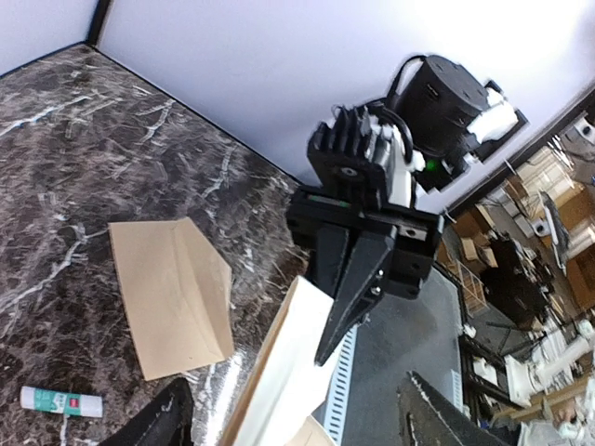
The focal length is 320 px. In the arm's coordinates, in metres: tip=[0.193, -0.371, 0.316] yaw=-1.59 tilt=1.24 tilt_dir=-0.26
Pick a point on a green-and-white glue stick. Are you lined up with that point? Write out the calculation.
Green-and-white glue stick: at (42, 400)
Where the gripper would land if lowered straight down: (138, 427)
Offset right in the picture ≈ -0.109 m
Offset up in the picture ≈ -0.004 m
Picture right, in the arm's axes = (cos(yaw), sin(yaw)) = (cos(-1.59), sin(-1.59)) = (-0.019, -1.000)
Picture up, in the arm's axes = (-sin(yaw), cos(yaw)) = (1.000, -0.019)
Move = offset right × picture right + offset up × picture up = -0.109 × (-0.019, -1.000) + (-0.004) × (1.000, -0.019) = (-0.002, 0.109) m
Goal = tip + move = (0.193, -0.371) + (-0.002, 0.109) = (0.191, -0.262) m
Length of the move = √((-0.002)² + 0.109²) = 0.109 m
Lined up (within 0.02 m)? 0.109 ≥ 0.02, so no
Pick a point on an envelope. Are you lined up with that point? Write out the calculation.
Envelope: at (174, 278)
Where the gripper would land if lowered straight down: (138, 427)
Offset right in the picture ≈ 0.007 m
Offset up in the picture ≈ 0.204 m
Picture right, in the arm's axes = (cos(yaw), sin(yaw)) = (cos(-1.59), sin(-1.59)) = (-0.019, -1.000)
Picture up, in the arm's axes = (-sin(yaw), cos(yaw)) = (1.000, -0.019)
Move = offset right × picture right + offset up × picture up = 0.007 × (-0.019, -1.000) + 0.204 × (1.000, -0.019) = (0.204, -0.011) m
Goal = tip + move = (0.193, -0.371) + (0.204, -0.011) = (0.397, -0.382) m
Length of the move = √(0.204² + (-0.011)²) = 0.204 m
Lined up (within 0.02 m)? 0.204 ≥ 0.02, so no
